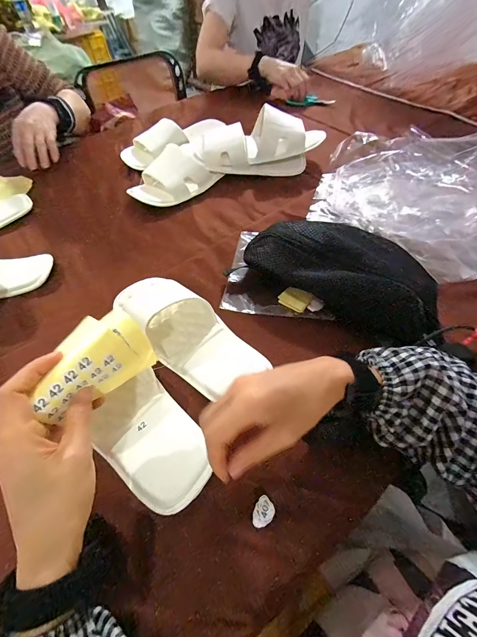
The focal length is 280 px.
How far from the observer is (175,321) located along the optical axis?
395 mm

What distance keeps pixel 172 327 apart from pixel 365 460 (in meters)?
0.310

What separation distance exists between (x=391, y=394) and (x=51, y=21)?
2.909 meters

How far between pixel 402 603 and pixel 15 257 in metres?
0.711

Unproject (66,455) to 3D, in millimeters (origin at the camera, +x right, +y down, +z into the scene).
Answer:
(-125, 99, 206)

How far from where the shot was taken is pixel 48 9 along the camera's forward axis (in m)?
1.801

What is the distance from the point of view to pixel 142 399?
33.6 centimetres

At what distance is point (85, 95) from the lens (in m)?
1.126

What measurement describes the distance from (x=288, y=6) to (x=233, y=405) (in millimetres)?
1300

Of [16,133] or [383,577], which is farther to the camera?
[16,133]

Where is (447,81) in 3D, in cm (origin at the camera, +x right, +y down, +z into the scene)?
(63.7, -71.9, 86.0)

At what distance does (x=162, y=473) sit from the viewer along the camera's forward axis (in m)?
0.287

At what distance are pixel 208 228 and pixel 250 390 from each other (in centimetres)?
37.8

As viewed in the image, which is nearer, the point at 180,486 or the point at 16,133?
the point at 180,486

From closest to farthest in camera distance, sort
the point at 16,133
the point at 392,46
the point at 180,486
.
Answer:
1. the point at 180,486
2. the point at 16,133
3. the point at 392,46

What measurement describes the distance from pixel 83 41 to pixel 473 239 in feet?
8.553

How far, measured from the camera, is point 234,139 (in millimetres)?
578

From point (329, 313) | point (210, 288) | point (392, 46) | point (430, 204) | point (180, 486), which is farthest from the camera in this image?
point (392, 46)

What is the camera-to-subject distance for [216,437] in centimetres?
23.2

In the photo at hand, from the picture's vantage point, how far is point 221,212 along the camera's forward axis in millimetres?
559

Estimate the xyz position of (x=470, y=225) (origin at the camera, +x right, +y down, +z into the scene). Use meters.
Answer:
(0.382, -0.154, 0.465)

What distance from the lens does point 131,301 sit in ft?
1.314

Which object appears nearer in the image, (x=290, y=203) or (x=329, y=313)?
(x=329, y=313)
